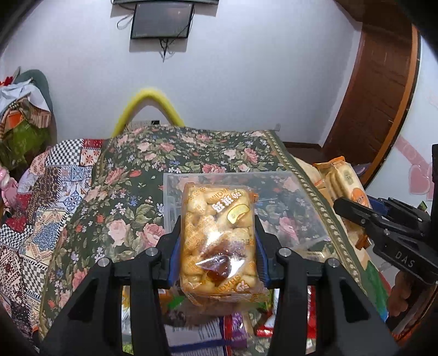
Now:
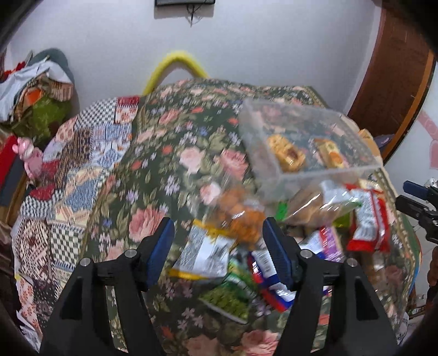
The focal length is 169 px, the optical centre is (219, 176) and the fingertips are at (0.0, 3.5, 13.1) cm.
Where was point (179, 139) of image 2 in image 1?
[111, 208]
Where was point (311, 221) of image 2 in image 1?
[208, 312]
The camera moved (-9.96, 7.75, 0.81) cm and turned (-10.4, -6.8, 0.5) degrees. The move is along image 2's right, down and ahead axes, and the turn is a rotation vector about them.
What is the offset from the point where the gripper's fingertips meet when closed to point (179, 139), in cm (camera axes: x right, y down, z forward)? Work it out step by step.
Match in image 1: (111, 208)
Lens distortion: too large to triangulate
Estimated depth ≈ 28.7 cm
Right of the camera ≈ -7.1 cm
Down from the camera ≈ -6.5 cm
Offset = (right, down, depth) − fingertips = (-7.1, -6.5, 28.7) − (0.0, 3.5, 13.1) = (-7.1, -10.0, 15.6) cm
If I closed now, would that point be between the fingertips? no
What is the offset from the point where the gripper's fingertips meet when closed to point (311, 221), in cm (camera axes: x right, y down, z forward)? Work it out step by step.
Match in image 1: (208, 312)
Lens distortion: too large to triangulate
Estimated depth ≈ 16.9 cm
Right of the camera ≈ 10.7 cm
Down from the camera ≈ 5.2 cm
Offset = (right, down, depth) − fingertips = (10.7, 5.2, 16.9) − (0.0, 3.5, 13.1) = (10.7, 1.7, 3.8) cm
If I closed now, would that point be between the fingertips? no
